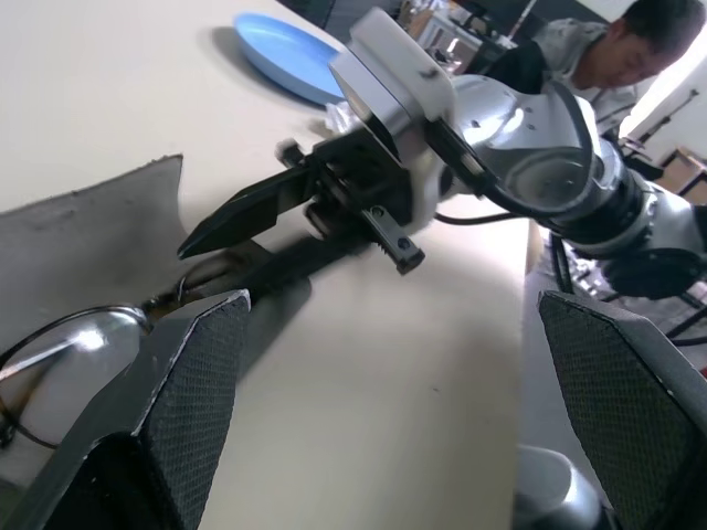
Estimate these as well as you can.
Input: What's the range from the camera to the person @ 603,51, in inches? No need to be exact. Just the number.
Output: 42
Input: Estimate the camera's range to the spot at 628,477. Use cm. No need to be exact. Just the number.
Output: 7
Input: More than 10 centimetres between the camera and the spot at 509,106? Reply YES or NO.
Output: YES.
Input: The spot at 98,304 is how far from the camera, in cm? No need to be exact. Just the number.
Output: 19
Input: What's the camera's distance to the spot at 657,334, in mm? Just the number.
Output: 73
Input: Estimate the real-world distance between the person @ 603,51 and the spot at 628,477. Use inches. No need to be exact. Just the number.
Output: 50
